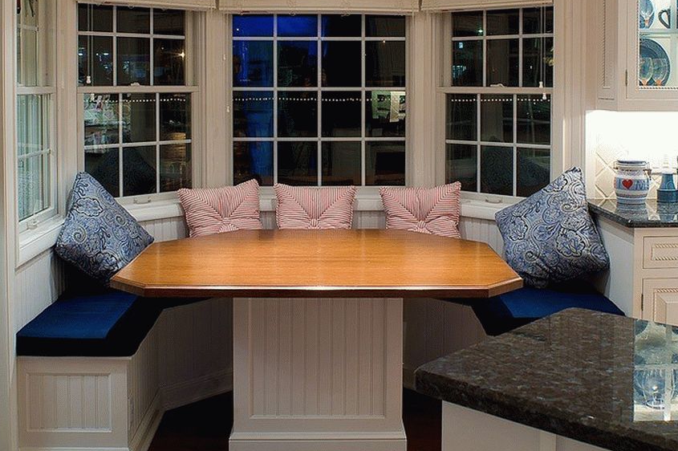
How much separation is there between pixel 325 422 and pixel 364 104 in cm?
200

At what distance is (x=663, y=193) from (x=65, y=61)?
2918mm

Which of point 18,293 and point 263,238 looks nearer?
point 18,293

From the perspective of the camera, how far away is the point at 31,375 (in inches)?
158

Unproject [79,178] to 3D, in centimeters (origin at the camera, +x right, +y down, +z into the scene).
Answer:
(-120, -22, 470)

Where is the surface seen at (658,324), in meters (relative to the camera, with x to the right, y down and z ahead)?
(0.65, 0.20, 2.07)

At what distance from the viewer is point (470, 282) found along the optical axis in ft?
12.2

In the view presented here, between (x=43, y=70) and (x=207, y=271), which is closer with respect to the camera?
(x=207, y=271)

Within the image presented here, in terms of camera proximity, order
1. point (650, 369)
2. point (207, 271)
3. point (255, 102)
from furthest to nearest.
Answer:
point (255, 102), point (207, 271), point (650, 369)

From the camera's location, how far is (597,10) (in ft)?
15.6

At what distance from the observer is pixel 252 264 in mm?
4073

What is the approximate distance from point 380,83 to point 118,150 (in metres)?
1.47

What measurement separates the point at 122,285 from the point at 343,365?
1.01m

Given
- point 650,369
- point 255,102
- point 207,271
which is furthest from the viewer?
point 255,102

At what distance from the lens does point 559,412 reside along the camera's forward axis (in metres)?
1.48

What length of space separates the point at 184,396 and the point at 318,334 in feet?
3.71

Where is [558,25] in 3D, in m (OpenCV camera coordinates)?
(1.07, -0.98, 4.92)

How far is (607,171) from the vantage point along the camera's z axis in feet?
16.2

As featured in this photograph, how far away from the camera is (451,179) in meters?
5.53

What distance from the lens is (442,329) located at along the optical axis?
17.2ft

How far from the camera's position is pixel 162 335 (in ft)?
16.1

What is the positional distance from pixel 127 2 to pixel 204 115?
2.50 feet
